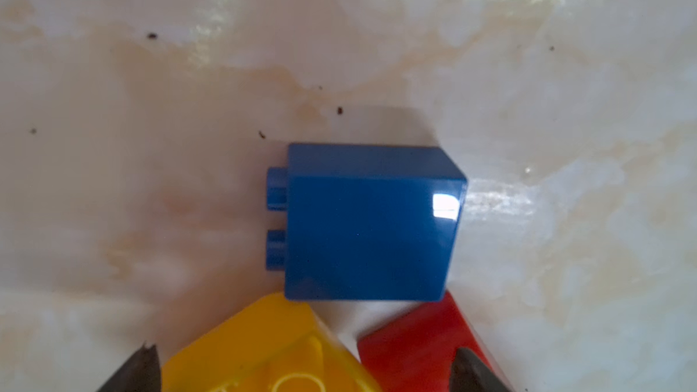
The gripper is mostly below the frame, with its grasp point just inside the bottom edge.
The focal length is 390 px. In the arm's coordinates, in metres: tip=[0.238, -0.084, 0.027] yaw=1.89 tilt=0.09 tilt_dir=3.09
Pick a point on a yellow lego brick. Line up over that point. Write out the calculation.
Yellow lego brick: at (267, 389)
Going straight down, the gripper lands at: (301, 369)
Offset right in the image ≈ -0.007 m
Offset up in the image ≈ -0.006 m
Image right, in the arm's axes = (cos(yaw), sin(yaw)) = (cos(1.89), sin(1.89)) = (-0.314, 0.949)
Image up, in the arm's axes = (-sin(yaw), cos(yaw)) = (-0.949, -0.314)
Move = offset right × image right + offset up × image up = -0.007 × (-0.314, 0.949) + (-0.006) × (-0.949, -0.314) = (0.008, -0.005) m
Target = tip + move = (0.238, -0.084) + (0.008, -0.005) = (0.246, -0.089) m
Distance to move = √(0.008² + (-0.005)²) = 0.009 m
Lined up already (within 0.02 m)? 0.009 < 0.02, so yes
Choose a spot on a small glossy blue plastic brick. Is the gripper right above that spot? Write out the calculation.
Small glossy blue plastic brick: at (372, 203)
Going straight down, the gripper lands at: (301, 369)
Offset right in the image ≈ 0.015 m
Offset up in the image ≈ 0.040 m
Image right, in the arm's axes = (cos(yaw), sin(yaw)) = (cos(1.89), sin(1.89)) = (-0.314, 0.949)
Image up, in the arm's axes = (-sin(yaw), cos(yaw)) = (-0.949, -0.314)
Move = offset right × image right + offset up × image up = 0.015 × (-0.314, 0.949) + 0.040 × (-0.949, -0.314) = (-0.043, 0.002) m
Target = tip + move = (0.238, -0.084) + (-0.043, 0.002) = (0.195, -0.082) m
Distance to move = √((-0.043)² + 0.002²) = 0.043 m
Lined up (within 0.02 m)? 0.043 ≥ 0.02, so no
